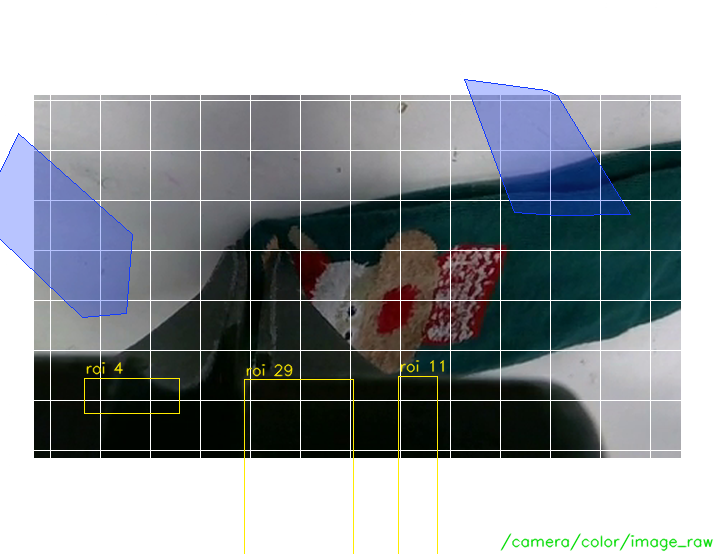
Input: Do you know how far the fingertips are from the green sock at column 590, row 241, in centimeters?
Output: 11 cm
